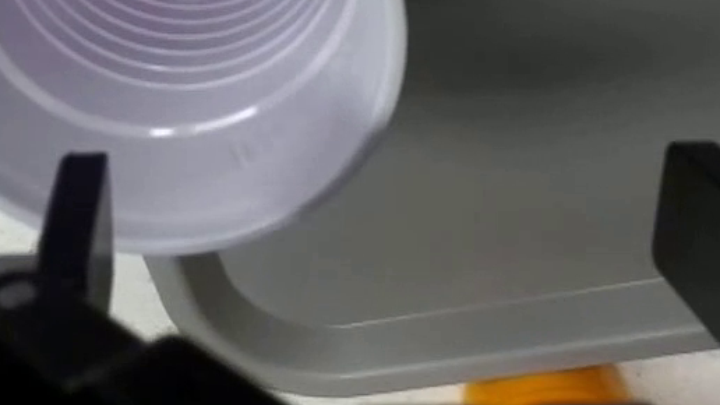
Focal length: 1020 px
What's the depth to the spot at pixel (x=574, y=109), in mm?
323 millimetres

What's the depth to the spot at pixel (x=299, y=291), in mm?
365 millimetres

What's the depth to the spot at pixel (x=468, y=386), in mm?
391 millimetres

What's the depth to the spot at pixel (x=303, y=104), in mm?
201 millimetres

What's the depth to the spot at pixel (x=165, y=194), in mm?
201 millimetres

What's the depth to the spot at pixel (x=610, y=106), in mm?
323 millimetres

